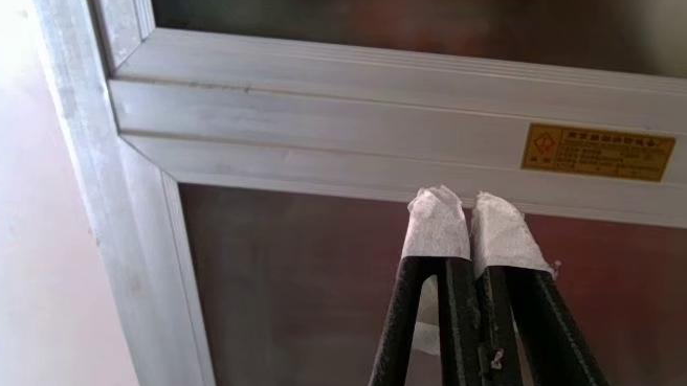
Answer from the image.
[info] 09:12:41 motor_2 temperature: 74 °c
Which lies at the greater depth: point (180, 47) or point (196, 248)? Answer: Point (196, 248).
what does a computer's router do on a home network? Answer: a router passes data between the devices on a home network and the internet.
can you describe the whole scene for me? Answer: a silvery metal frame holds dark, slightly reflective panels above and below a wide horizontal bar, with a yellow and red label stuck on the bar's right side. a black gripper with pale, wrapped-looking tips reaches up from the bottom. the left edge of the view is a bright, pale surface.
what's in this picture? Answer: a black gripper with whitish wrapped tips is in front of a silvery metal frame with dark panels and a small yellow label.
Depth of point (266, 327) from the viewer? Round it. Answer: 21 in.
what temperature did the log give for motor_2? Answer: the log gave 74 °c for motor_2.
What is the distance between the camera and the cross rail located at (386, 113)? Round it. Answer: 16 in.
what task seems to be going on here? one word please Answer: reaching
Tell me if point (180, 70) is farther away than point (162, 352). Answer: No.
